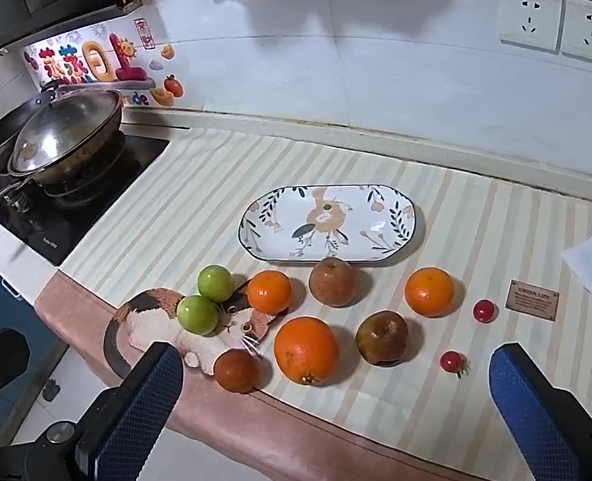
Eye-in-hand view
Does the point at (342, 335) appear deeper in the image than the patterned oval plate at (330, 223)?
No
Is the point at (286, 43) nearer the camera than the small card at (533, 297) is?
No
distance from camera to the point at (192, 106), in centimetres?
92.4 cm
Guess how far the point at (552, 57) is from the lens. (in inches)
17.6 in
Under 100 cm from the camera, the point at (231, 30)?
Yes
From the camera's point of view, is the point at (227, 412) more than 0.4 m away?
Yes
